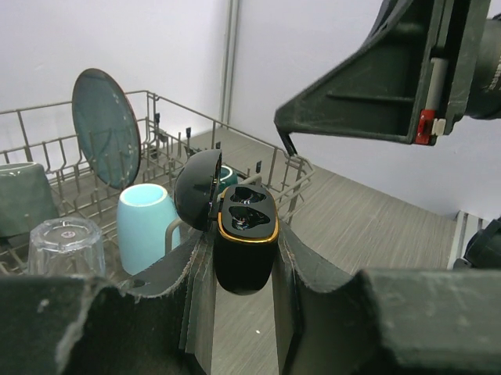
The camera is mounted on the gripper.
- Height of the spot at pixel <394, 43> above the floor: 352 millimetres.
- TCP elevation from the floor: 269 millimetres.
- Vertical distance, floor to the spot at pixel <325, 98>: 318 millimetres.
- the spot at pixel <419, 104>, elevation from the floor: 326 millimetres.
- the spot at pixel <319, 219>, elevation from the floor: 0 millimetres.
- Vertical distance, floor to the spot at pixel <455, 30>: 363 millimetres.
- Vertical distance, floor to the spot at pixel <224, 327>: 0 millimetres.
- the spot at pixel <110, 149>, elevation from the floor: 112 millimetres.
